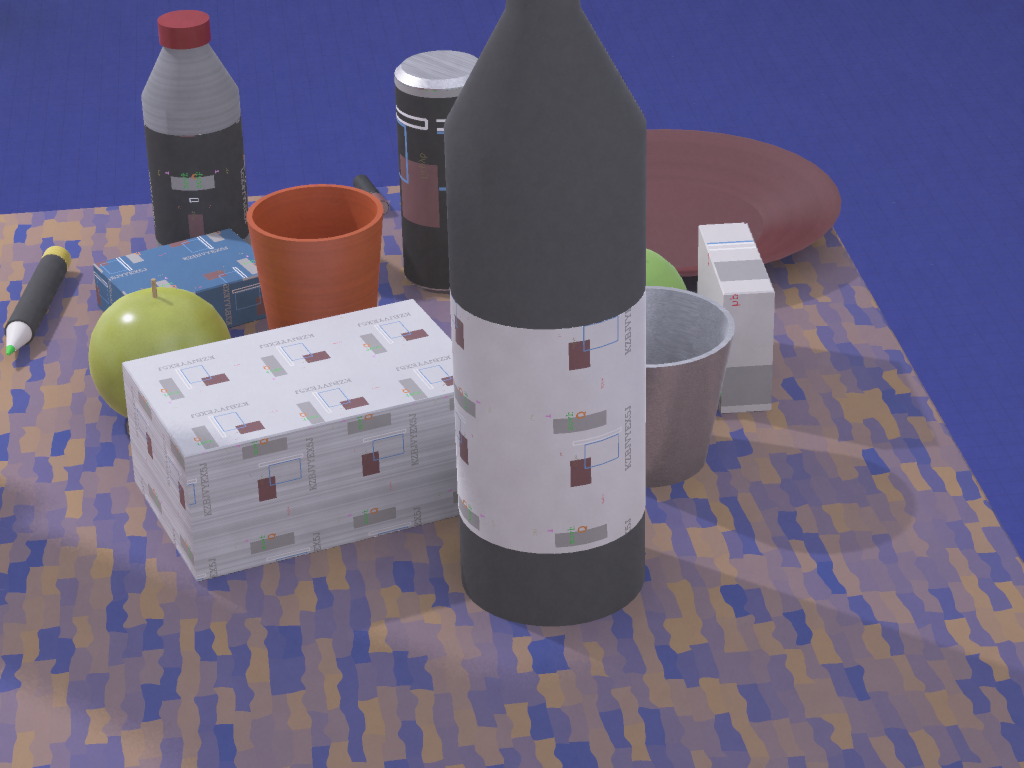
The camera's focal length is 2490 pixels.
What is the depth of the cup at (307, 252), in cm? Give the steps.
Actual size ≈ 6.7 cm
Endpoints: (256, 263), (381, 238)
Size in pixels = sqrt((381 - 256)^2 + (263 - 238)^2) = 127 px
Distance = focal length * actual size / size in pixels = 2490 * 6.7 / 127 = 131.4 cm
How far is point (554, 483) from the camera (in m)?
1.114
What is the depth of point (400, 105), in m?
1.409
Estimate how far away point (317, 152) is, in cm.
393.6
